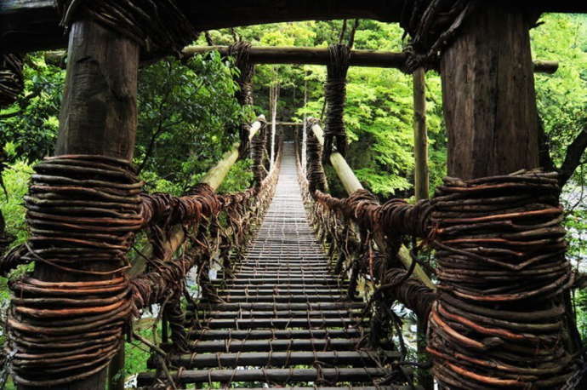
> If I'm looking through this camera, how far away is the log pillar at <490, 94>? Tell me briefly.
The log pillar at <490, 94> is at a depth of 1.54m.
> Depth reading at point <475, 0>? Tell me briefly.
From where the picture was taken, point <475, 0> is about 1.53m away.
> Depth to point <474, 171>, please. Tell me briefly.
The camera sees point <474, 171> at a depth of 1.56m.
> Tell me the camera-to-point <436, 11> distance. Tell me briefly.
Point <436, 11> lies at roughly 1.62m from the camera.
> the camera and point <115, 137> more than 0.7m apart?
Yes
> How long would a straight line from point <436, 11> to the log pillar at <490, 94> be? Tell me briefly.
The segment joining point <436, 11> and the log pillar at <490, 94> has a length of 0.47m.
